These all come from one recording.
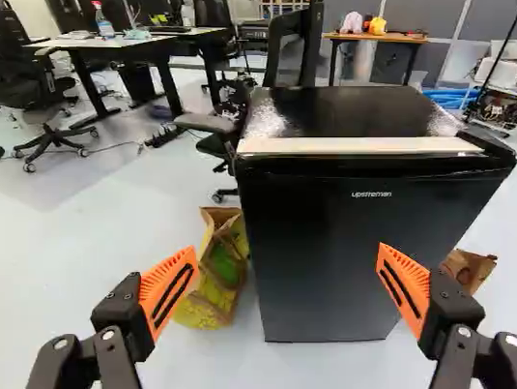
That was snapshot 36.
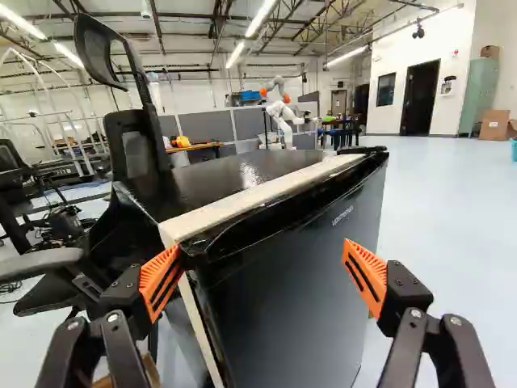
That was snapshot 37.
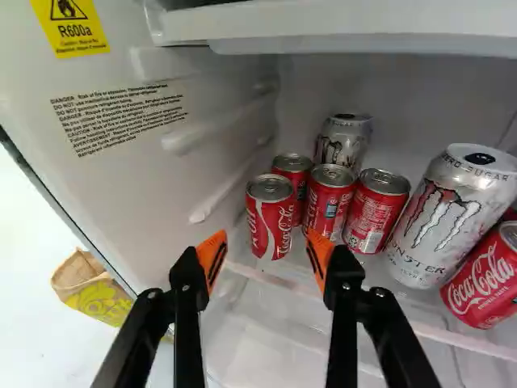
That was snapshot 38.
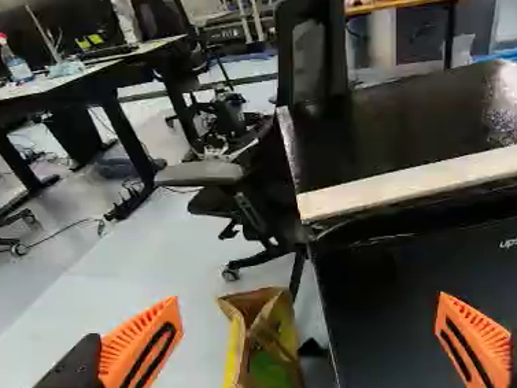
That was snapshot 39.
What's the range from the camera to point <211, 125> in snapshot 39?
About 258.1 cm.
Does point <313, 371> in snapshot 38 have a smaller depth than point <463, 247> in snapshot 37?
Yes.
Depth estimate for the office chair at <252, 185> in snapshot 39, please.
About 86.3 cm.
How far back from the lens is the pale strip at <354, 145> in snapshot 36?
About 38.6 cm.
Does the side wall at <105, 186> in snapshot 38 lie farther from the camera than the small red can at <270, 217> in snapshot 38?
No.
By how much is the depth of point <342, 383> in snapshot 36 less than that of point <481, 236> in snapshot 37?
64.2 cm.
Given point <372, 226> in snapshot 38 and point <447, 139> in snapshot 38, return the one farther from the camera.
Point <447, 139> in snapshot 38.
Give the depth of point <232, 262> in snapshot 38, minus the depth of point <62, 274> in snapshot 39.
-155.2 cm.
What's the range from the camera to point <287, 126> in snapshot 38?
About 38.8 cm.
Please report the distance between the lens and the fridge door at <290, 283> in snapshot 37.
About 23.3 cm.
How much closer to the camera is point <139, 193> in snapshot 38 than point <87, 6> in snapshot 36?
163.1 cm.
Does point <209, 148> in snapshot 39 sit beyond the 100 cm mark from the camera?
Yes.
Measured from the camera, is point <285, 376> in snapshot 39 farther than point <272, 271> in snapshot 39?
No.
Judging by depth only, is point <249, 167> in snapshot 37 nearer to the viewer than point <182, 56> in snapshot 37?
Yes.
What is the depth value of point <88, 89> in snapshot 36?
About 258.4 cm.
